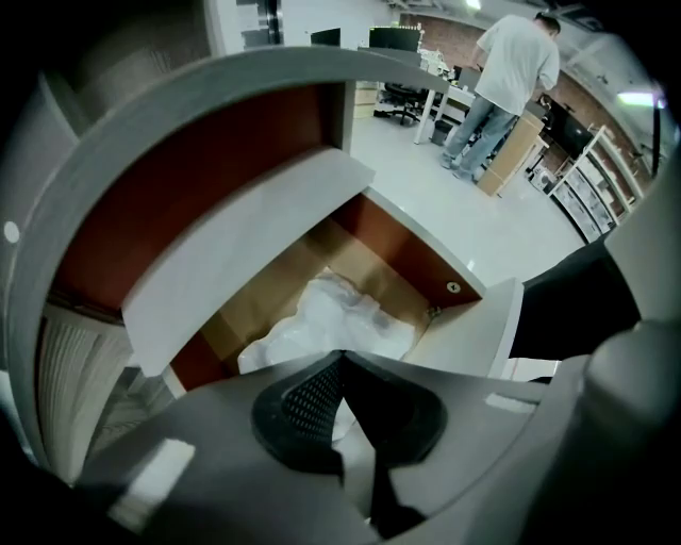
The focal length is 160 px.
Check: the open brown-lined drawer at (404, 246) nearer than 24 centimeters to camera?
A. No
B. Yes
B
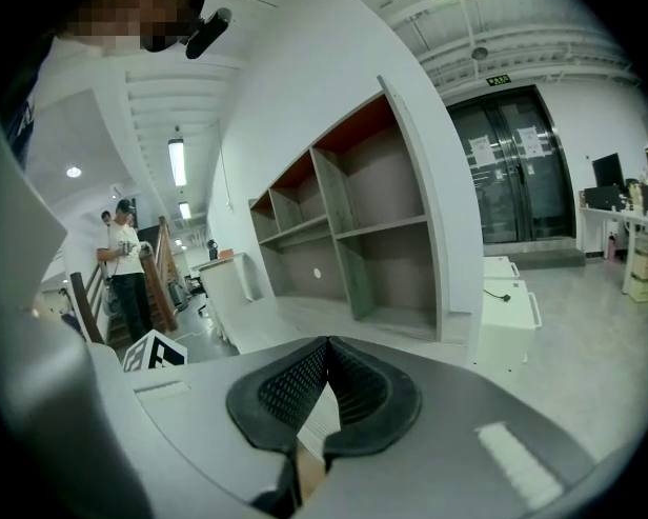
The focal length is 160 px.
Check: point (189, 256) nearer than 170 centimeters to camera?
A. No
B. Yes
A
